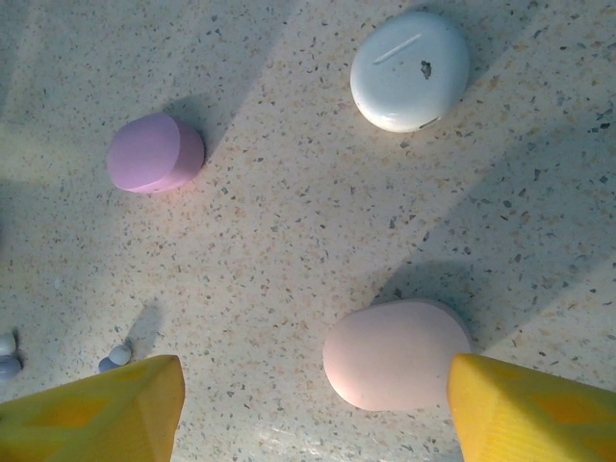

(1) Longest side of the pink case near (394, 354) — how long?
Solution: 5.9 cm
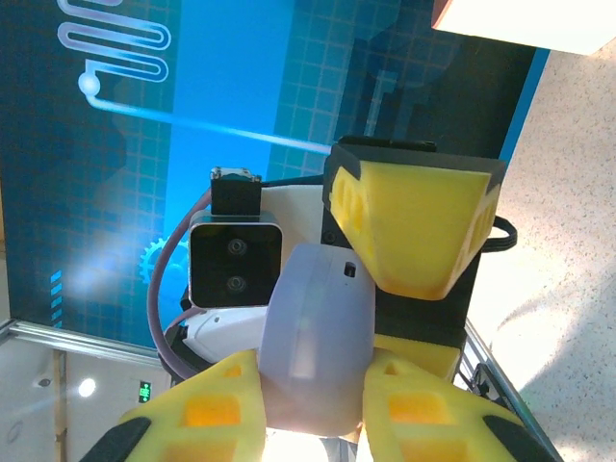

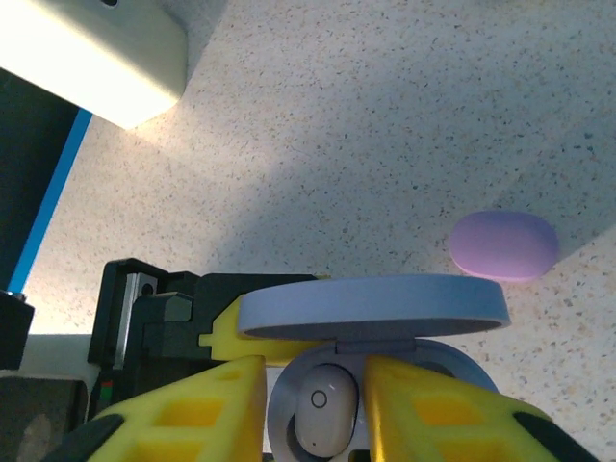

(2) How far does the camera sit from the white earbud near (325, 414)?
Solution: 9.0 cm
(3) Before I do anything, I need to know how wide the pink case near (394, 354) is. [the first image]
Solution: 4.0 cm
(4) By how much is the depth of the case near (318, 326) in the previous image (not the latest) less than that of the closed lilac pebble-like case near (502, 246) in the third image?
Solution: 13.7 cm
